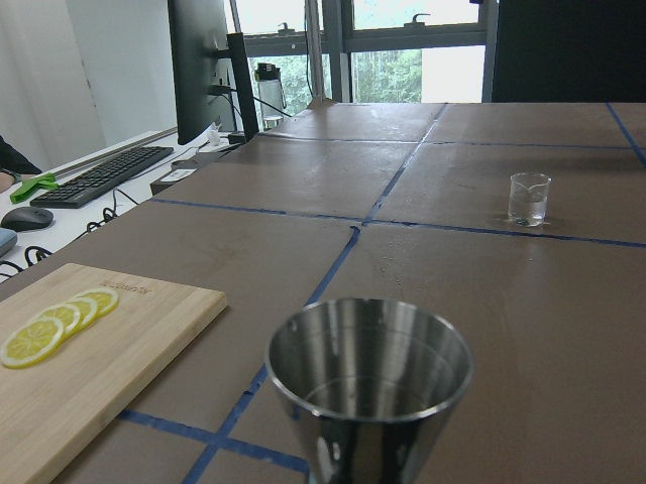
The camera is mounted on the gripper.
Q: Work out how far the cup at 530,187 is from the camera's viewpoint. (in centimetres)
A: about 60.9 centimetres
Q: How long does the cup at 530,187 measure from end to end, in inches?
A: about 2.8 inches
